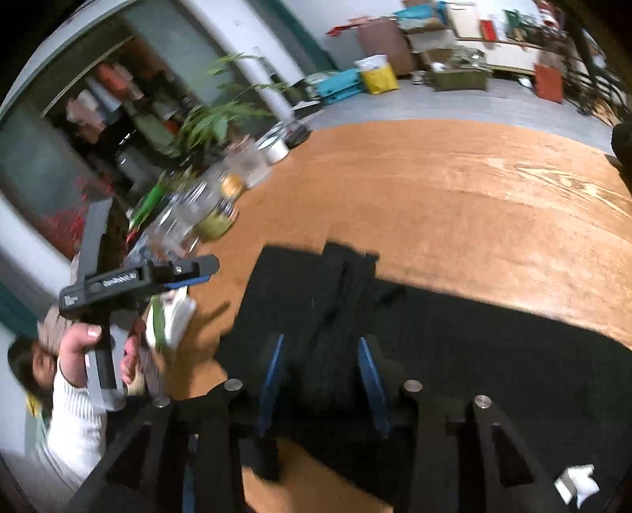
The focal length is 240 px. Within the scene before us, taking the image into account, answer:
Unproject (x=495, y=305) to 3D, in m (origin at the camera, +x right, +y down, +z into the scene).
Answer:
(0.159, 0.028, 0.171)

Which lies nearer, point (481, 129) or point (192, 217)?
point (481, 129)

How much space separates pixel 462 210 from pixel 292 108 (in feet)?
8.10

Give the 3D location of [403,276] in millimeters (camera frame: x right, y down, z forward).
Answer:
(91, 4, 238)

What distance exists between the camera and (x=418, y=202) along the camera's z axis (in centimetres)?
28.1

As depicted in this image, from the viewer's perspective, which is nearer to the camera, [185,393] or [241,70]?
[185,393]

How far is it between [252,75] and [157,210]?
224.0 cm

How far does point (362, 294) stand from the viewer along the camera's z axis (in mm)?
235

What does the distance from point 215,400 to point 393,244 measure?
24.2cm

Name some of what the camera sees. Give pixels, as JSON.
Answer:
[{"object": "garment", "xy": [454, 347]}]

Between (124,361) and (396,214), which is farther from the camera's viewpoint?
(396,214)

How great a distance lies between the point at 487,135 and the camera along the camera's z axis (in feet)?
0.92

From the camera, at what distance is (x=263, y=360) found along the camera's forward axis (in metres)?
0.10

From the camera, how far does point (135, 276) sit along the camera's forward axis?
0.14 metres

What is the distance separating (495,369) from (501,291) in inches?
3.00

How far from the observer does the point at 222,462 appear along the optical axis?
0.155 ft

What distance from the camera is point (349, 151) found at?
424 mm

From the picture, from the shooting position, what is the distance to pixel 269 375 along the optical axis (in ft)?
0.30
